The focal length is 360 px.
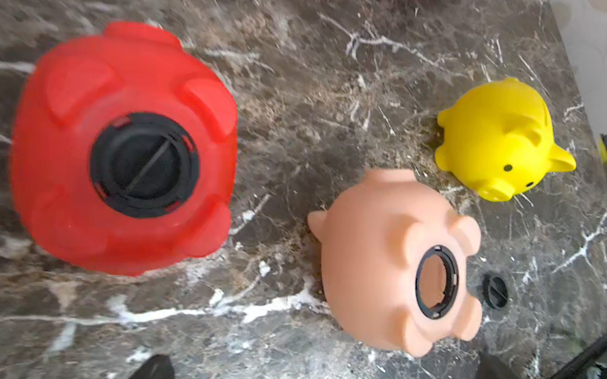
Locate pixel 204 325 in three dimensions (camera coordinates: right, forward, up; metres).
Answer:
(-0.066, 0.251, -0.085)

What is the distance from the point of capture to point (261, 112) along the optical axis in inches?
11.95

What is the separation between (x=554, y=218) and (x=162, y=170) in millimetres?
539

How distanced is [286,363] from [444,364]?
169 mm

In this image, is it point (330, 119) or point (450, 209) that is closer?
point (450, 209)

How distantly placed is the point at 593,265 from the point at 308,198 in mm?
491

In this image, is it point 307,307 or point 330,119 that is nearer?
point 307,307

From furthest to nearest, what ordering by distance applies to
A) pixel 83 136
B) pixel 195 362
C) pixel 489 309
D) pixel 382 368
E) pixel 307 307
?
1. pixel 489 309
2. pixel 382 368
3. pixel 307 307
4. pixel 195 362
5. pixel 83 136

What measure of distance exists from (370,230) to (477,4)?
46.1 centimetres

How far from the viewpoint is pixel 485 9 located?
1.725 feet

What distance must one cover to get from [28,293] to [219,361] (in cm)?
11.7

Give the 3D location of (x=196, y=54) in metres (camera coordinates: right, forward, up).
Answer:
(-0.084, 0.286, 0.101)

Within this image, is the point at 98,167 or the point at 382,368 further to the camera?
the point at 382,368

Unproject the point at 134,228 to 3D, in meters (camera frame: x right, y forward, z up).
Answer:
(-0.073, 0.161, -0.015)

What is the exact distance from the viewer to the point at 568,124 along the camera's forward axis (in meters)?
0.58

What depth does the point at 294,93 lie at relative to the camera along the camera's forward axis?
0.32 metres

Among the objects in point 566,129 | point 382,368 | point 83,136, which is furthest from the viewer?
point 566,129

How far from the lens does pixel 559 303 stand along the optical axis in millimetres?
459

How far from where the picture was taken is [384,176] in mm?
248

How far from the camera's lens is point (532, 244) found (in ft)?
1.50

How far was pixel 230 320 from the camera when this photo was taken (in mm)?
259

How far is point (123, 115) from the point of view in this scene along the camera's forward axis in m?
0.16
